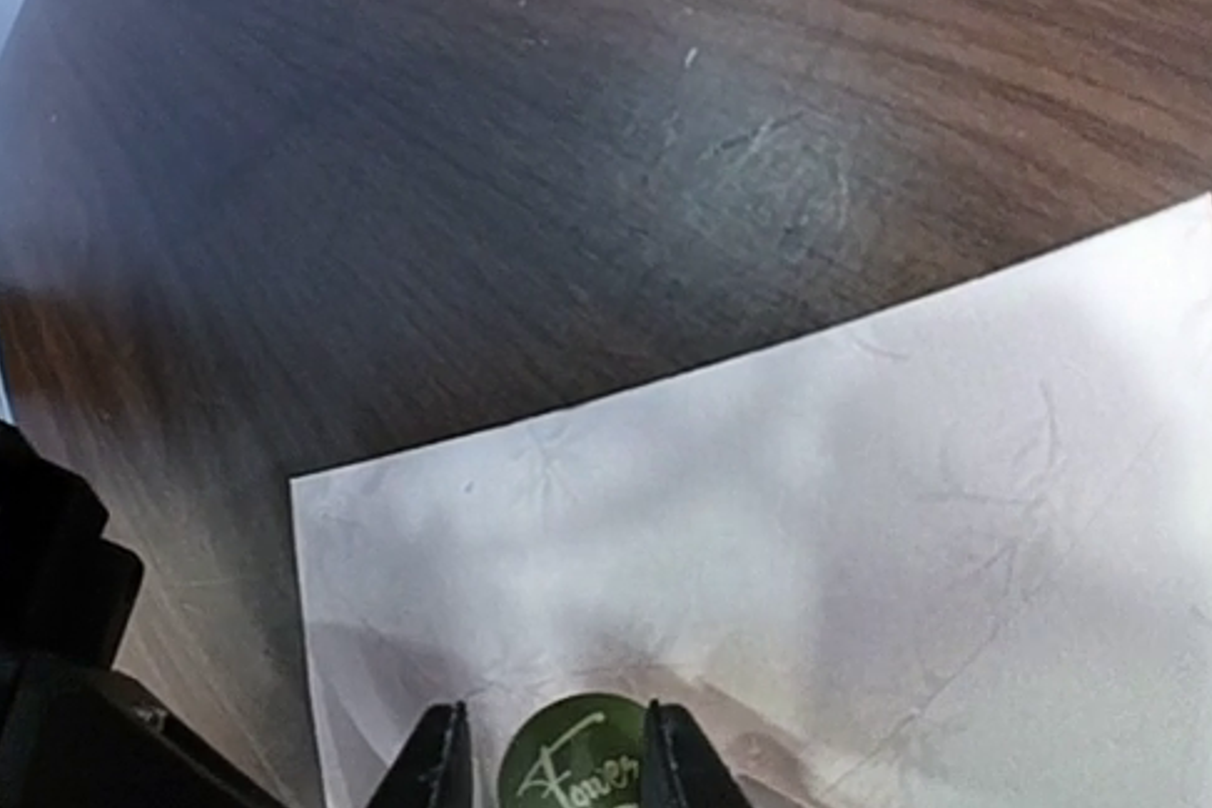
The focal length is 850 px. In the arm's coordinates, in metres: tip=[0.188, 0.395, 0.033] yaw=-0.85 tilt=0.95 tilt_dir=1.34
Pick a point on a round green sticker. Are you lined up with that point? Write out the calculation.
Round green sticker: pixel (577, 799)
Where the gripper would land if it went straight down: (628, 725)
Error right in the picture ≈ -0.009 m
Error up in the picture ≈ -0.012 m
Picture right, in the arm's axes = (cos(yaw), sin(yaw)) = (cos(-0.85), sin(-0.85)) = (0.660, -0.751)
Picture up, in the arm's axes = (-sin(yaw), cos(yaw)) = (0.751, 0.660)
Move = error right * picture right + error up * picture up = -0.009 * (0.660, -0.751) + (-0.012) * (0.751, 0.660) = (-0.015, -0.001) m
New position = tip + move = (0.188, 0.395) + (-0.015, -0.001) = (0.173, 0.394) m
Distance to move = sqrt((-0.015)^2 + (-0.001)^2) = 0.015 m
Lined up (within 0.02 m)? 0.015 < 0.02, so yes
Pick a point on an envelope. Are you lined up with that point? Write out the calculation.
Envelope: pixel (854, 527)
Where the gripper would land if it went straight down: (628, 725)
Error right in the picture ≈ 0.030 m
Error up in the picture ≈ 0.025 m
Picture right, in the arm's axes = (cos(yaw), sin(yaw)) = (cos(-0.85), sin(-0.85)) = (0.660, -0.751)
Picture up, in the arm's axes = (-sin(yaw), cos(yaw)) = (0.751, 0.660)
Move = error right * picture right + error up * picture up = 0.030 * (0.660, -0.751) + 0.025 * (0.751, 0.660) = (0.039, -0.006) m
New position = tip + move = (0.188, 0.395) + (0.039, -0.006) = (0.227, 0.389) m
Distance to move = sqrt(0.039^2 + (-0.006)^2) = 0.039 m
Lined up (within 0.02 m)? 0.039 >= 0.02, so no
